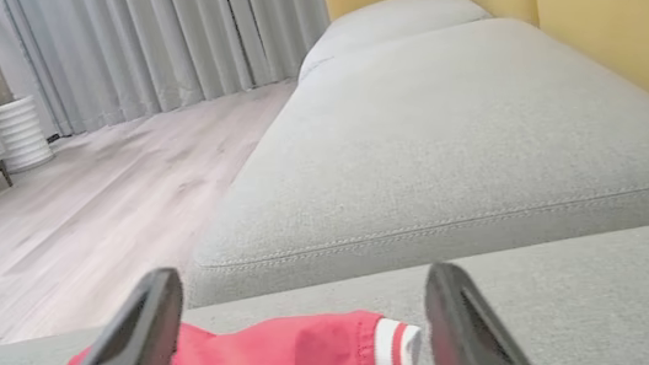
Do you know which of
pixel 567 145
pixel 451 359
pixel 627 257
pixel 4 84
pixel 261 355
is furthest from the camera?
pixel 4 84

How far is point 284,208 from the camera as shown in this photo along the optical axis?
0.639 meters

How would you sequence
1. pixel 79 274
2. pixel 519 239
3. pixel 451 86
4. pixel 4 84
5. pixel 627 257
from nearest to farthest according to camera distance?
pixel 627 257, pixel 519 239, pixel 451 86, pixel 79 274, pixel 4 84

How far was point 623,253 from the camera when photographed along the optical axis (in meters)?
0.363

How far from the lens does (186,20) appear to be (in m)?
3.658

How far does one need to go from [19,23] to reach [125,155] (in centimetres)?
153.3

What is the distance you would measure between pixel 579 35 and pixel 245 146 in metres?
1.518

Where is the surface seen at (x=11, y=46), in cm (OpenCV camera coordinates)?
(-191.5, -83.4, 369.2)

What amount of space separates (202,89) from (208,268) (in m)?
3.306

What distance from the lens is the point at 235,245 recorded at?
2.025 feet

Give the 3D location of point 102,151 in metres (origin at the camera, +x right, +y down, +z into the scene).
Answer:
(-1.163, -0.159, 3.148)

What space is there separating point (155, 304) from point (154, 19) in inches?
151.09

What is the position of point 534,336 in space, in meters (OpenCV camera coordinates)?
(0.103, 0.076, 0.296)

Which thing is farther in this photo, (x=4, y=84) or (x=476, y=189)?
(x=4, y=84)

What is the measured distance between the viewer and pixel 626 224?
530mm

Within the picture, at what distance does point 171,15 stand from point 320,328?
3.691 m

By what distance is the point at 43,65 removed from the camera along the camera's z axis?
3.808 m

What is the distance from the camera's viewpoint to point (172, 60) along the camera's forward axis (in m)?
3.742

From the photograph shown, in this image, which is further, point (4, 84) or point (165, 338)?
point (4, 84)

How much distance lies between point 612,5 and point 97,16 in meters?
3.374

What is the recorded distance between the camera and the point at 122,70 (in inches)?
149.12

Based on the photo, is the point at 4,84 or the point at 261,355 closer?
the point at 261,355

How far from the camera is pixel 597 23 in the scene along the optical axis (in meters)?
1.010
